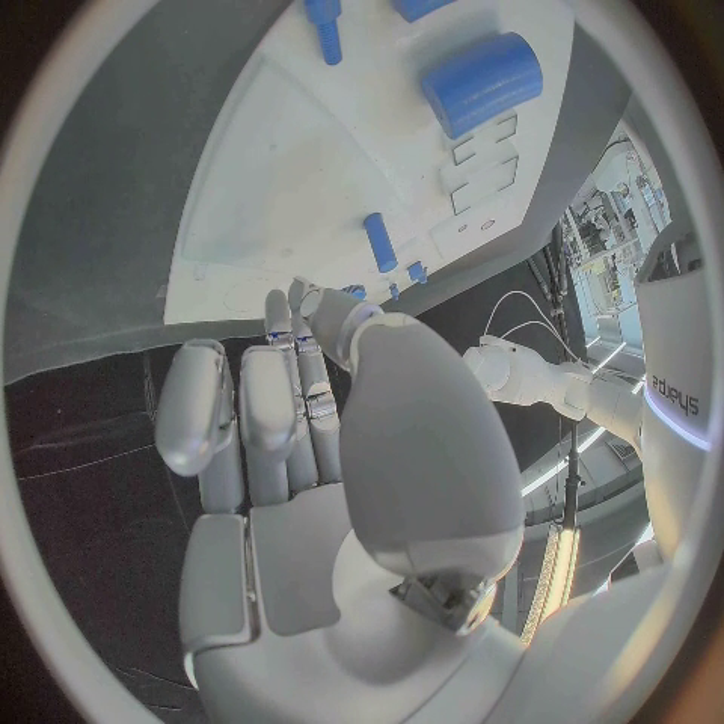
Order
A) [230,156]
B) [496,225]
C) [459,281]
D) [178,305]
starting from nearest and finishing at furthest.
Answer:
1. [230,156]
2. [178,305]
3. [496,225]
4. [459,281]

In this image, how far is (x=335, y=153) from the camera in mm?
99

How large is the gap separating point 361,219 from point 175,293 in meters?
0.176

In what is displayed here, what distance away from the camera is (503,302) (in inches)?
24.15

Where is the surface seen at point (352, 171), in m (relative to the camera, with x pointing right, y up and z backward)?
(-0.002, 0.103, -0.115)

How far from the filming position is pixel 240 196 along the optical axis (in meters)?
0.099

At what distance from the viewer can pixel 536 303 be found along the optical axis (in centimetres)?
55.7

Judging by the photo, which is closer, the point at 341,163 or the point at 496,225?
the point at 341,163

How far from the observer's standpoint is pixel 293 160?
0.094 m

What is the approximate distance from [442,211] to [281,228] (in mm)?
164

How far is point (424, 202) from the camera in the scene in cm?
16.6

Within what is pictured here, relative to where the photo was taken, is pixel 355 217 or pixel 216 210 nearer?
pixel 216 210

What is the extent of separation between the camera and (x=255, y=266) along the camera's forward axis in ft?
0.546

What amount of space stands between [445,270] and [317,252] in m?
0.315

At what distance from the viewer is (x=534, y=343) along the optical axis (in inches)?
22.88

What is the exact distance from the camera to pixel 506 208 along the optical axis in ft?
0.665

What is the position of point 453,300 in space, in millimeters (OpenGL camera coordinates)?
(366, 180, -694)

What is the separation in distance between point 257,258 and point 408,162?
0.452 ft

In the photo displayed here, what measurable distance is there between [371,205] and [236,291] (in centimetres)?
14.9

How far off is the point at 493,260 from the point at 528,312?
315 millimetres

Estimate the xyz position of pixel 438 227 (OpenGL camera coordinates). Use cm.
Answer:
(9.9, 12.7, -21.0)

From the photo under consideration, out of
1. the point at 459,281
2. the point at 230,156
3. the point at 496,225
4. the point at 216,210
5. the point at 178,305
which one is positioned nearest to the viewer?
the point at 230,156

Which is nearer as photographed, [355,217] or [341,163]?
[341,163]
